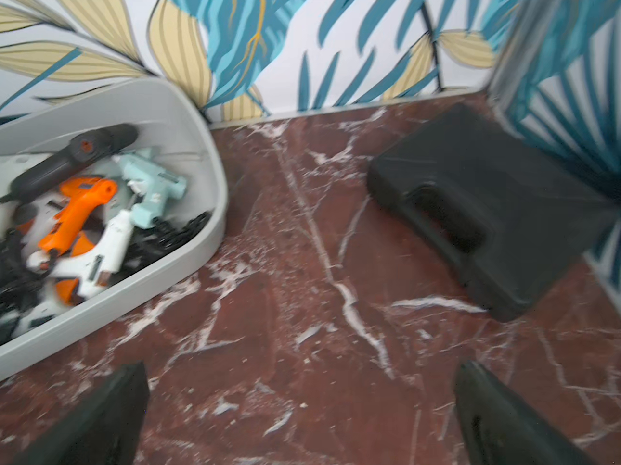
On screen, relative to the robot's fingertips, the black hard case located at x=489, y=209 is higher.
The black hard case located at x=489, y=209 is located 0.364 meters from the end effector's fingertips.
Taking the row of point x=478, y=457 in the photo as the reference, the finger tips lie above it.
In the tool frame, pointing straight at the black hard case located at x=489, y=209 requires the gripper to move down.
